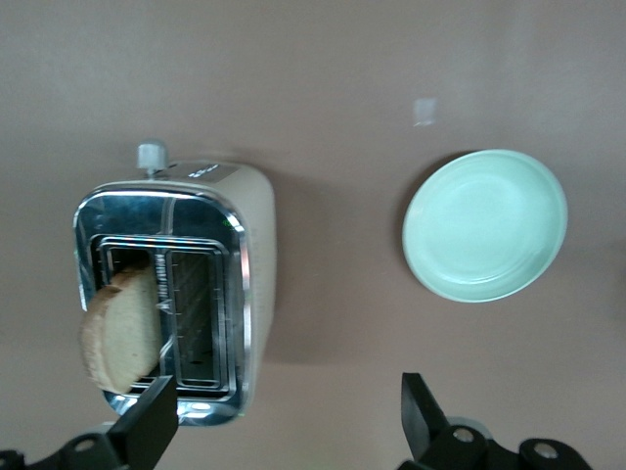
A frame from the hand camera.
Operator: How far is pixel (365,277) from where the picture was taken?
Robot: About 0.523 meters.
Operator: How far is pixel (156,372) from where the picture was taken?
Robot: About 0.370 meters.
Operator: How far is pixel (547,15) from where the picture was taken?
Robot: About 0.420 meters.
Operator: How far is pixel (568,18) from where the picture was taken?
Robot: About 0.421 meters.
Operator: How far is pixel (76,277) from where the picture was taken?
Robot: About 0.532 meters.
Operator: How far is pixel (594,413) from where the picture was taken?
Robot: About 0.588 meters.
